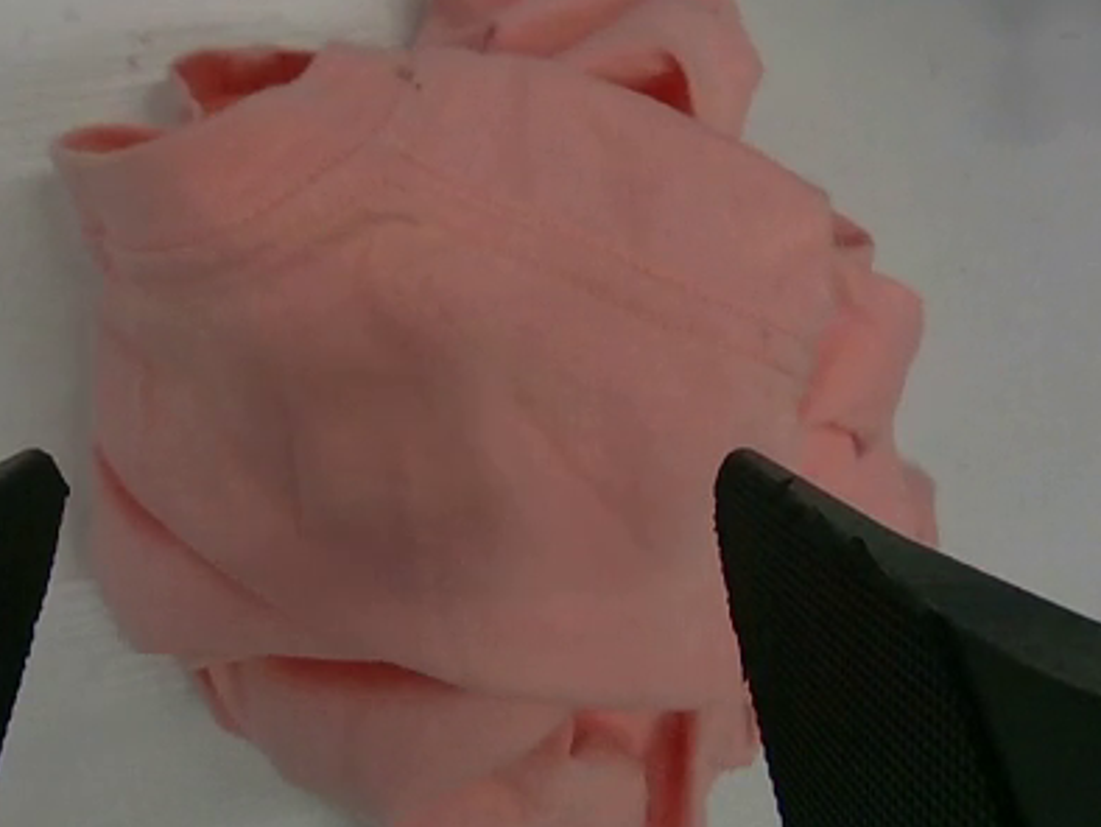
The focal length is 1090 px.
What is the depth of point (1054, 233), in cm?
37.9
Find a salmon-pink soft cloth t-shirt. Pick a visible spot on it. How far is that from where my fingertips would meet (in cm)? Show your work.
Where the fingertips would meet: pixel (373, 530), depth ≈ 14.8 cm
Salmon-pink soft cloth t-shirt: pixel (456, 300), depth ≈ 20.1 cm
Forward = object depth - fingertip depth = 20.1 - 14.8 = 5.3 cm
Right of the fingertips ≈ 1.2 cm
Down from the fingertips ≈ -3.4 cm
Total distance = sqrt(forward^2 + right^2 + down^2) = sqrt(5.3^2 + 1.2^2 + (-3.4)^2) = 6.4 cm
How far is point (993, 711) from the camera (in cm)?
7.8
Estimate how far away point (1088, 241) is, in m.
0.385
